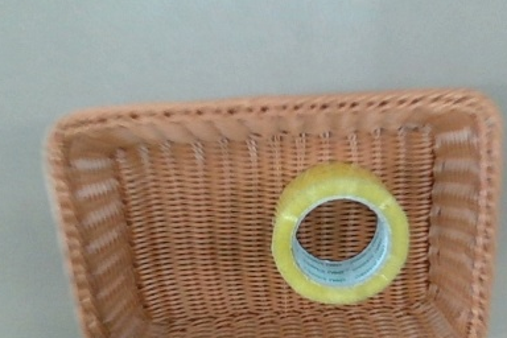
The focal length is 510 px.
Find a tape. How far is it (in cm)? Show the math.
Location: (351, 280)
Endpoints: (340, 163), (340, 303)
Apparent size = 303 - 163 = 140 px
Actual size: about 11.6 cm
Distance = focal length * actual size / apparent size = 510 * 11.6 / 140 = 42.3 cm
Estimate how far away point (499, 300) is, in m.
0.499
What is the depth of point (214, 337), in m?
0.474
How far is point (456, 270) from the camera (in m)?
0.449
